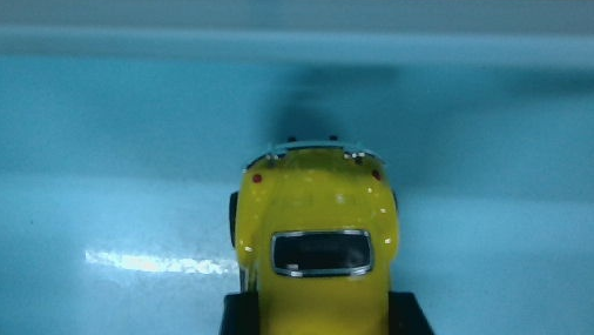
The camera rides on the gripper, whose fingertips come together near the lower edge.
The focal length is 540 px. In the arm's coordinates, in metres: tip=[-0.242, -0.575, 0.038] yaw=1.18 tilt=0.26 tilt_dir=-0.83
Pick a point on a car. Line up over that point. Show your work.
Car: pixel (315, 227)
Going straight down, the gripper lands at: (320, 328)
Error right in the image ≈ -0.001 m
Error up in the image ≈ 0.037 m
Image right, in the arm's axes = (cos(yaw), sin(yaw)) = (cos(1.18), sin(1.18)) = (0.381, 0.925)
Image up, in the arm's axes = (-sin(yaw), cos(yaw)) = (-0.925, 0.381)
Move = error right × image right + error up × image up = -0.001 × (0.381, 0.925) + 0.037 × (-0.925, 0.381) = (-0.035, 0.013) m
Goal = tip + move = (-0.242, -0.575) + (-0.035, 0.013) = (-0.277, -0.562) m
Length of the move = √((-0.035)² + 0.013²) = 0.037 m
Lined up before moving (within 0.02 m)? 0.037 ≥ 0.02, so no
